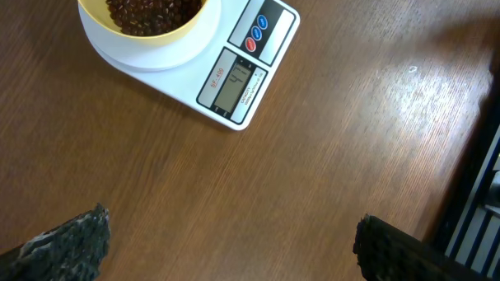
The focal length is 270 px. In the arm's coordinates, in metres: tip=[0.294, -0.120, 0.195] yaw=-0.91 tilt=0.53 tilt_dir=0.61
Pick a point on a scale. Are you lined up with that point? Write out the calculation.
Scale: pixel (245, 75)
Spot straight below the gripper: (229, 177)
Offset right in the picture ≈ 0.015 m
Offset up in the picture ≈ 0.112 m
Picture right, in the arm's axes = (cos(yaw), sin(yaw)) = (cos(-0.91), sin(-0.91)) = (0.614, -0.790)
Picture up, in the arm's axes = (-sin(yaw), cos(yaw)) = (0.790, 0.614)
Move = offset right × picture right + offset up × picture up = 0.015 × (0.614, -0.790) + 0.112 × (0.790, 0.614) = (0.098, 0.057) m
New position = tip + move = (0.294, -0.120) + (0.098, 0.057) = (0.392, -0.063) m
Distance to move = √(0.098² + 0.057²) = 0.113 m
Lined up (within 0.02 m)? 0.113 ≥ 0.02, so no
